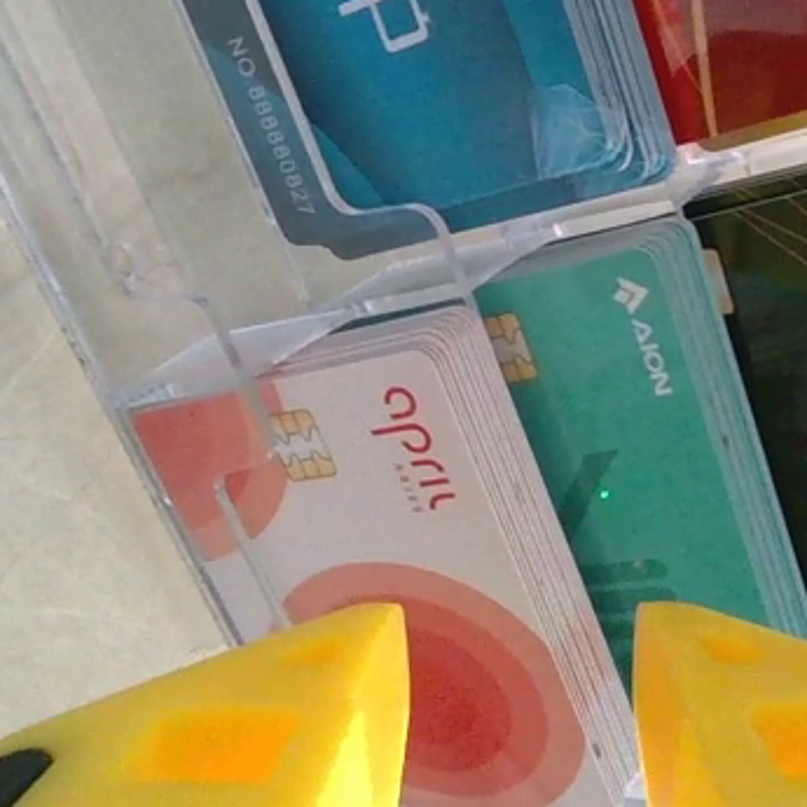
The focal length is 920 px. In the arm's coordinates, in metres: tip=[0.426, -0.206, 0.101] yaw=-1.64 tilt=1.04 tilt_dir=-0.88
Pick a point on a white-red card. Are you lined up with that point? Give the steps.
White-red card: at (398, 539)
Where the gripper would land, going straight down: (117, 591)
Gap right in the picture: about 0.023 m
Gap up in the picture: about 0.009 m
Picture right, in the arm's axes = (cos(yaw), sin(yaw)) = (cos(-1.64), sin(-1.64)) = (-0.069, -0.998)
Picture up, in the arm's axes = (-sin(yaw), cos(yaw)) = (0.998, -0.069)
Move = gap right * picture right + gap up * picture up = 0.023 * (-0.069, -0.998) + 0.009 * (0.998, -0.069) = (0.007, -0.024) m
New position = tip + move = (0.426, -0.206) + (0.007, -0.024) = (0.433, -0.230) m
Length of the move = sqrt(0.007^2 + (-0.024)^2) = 0.025 m
Lined up (within 0.02 m)? 0.025 >= 0.02, so no
